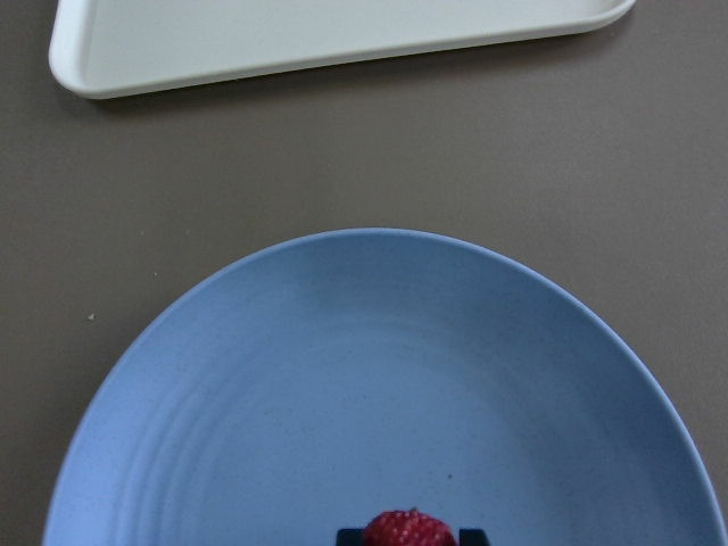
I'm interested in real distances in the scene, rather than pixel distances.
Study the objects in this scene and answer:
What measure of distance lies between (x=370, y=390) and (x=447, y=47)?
0.546 ft

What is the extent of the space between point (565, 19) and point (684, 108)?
0.228ft

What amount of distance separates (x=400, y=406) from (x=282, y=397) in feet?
0.158

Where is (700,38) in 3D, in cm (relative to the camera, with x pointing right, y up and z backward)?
(15.4, 10.7, -24.0)

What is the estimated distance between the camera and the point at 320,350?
0.216 meters

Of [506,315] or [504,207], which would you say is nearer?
[506,315]

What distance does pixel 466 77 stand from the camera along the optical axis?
0.254m

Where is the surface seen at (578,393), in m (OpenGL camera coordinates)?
(0.076, -0.043, -0.188)

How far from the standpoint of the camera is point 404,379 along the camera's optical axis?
8.25 inches

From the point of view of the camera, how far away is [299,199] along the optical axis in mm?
248

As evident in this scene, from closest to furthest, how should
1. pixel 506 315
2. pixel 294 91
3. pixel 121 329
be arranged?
1. pixel 506 315
2. pixel 121 329
3. pixel 294 91

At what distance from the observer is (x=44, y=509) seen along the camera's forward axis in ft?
0.725

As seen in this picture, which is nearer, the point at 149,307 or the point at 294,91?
the point at 149,307

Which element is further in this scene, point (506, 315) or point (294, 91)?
point (294, 91)

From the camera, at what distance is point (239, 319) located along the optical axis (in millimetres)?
210

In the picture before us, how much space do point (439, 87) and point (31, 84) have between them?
9.09 inches

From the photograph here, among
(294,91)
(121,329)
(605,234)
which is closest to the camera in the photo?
(605,234)

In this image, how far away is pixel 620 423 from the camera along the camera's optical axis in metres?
0.179

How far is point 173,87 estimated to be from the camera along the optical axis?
10.69 inches

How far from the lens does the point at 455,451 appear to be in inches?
7.84

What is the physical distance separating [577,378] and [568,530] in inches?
2.09

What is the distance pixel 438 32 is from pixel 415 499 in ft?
0.707

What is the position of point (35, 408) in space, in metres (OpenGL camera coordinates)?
(-0.148, -0.062, -0.236)
